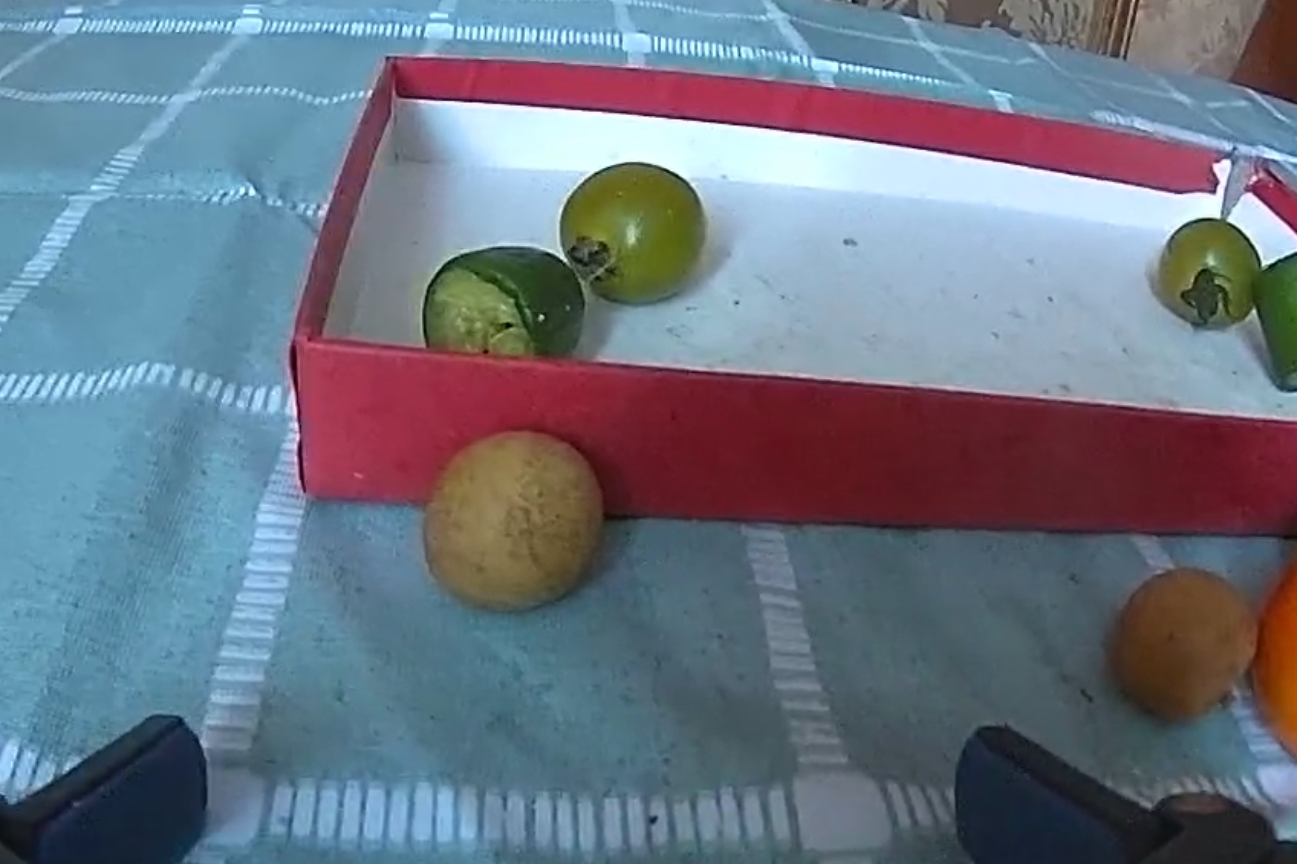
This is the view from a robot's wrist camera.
Query: which one is shorter in length in real life, the green fruit located at (633,224) or the brown fruit located at (1187,632)?
Result: the brown fruit
Query: Benchmarked against the brown fruit located at (1187,632), is the green fruit located at (633,224) farther or closer from the viewer's standpoint?
Result: farther
Query: If the red tray located at (923,320) stays put, which way does the brown fruit located at (1187,632) go to reach it, right or left?
Result: left
